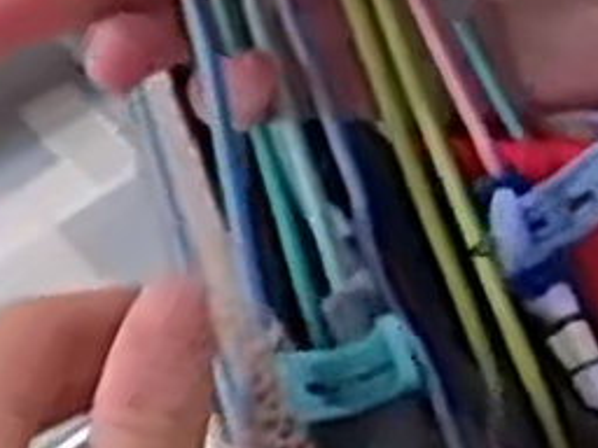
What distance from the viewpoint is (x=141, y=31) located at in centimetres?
36.8

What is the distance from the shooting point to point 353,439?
13.92 inches

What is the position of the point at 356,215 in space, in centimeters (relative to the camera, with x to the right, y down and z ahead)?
(1.1, -0.2, 37.0)

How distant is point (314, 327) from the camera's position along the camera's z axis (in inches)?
14.32

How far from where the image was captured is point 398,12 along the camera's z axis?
0.362 m

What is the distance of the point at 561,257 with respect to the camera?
0.357 m

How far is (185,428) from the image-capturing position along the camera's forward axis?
1.003ft

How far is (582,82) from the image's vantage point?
1.236ft

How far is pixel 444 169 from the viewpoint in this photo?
1.195 ft

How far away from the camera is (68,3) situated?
1.198 feet
